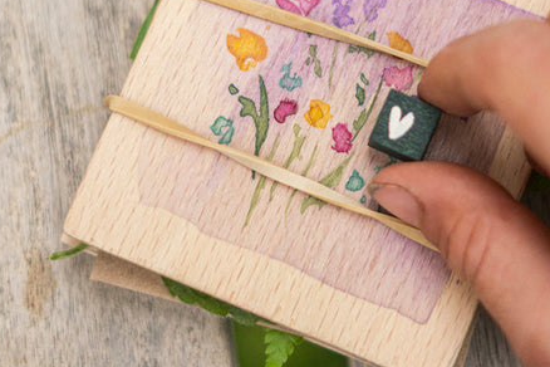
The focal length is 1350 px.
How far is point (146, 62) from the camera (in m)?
0.254
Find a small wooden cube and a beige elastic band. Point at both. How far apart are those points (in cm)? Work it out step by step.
Small wooden cube: pixel (404, 127), depth: about 25.0 cm
Beige elastic band: pixel (261, 166), depth: about 25.2 cm
Gap in the image plane: about 2.8 cm
Depth gap = 25.2 - 25.0 = 0.2 cm
Total distance = sqrt(gap in the image plane^2 + depth gap^2) = sqrt(2.8^2 + 0.2^2) = 2.8 cm
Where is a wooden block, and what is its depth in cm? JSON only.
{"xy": [298, 125], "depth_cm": 25.6}
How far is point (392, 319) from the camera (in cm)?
25.3
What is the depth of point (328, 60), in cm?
25.7
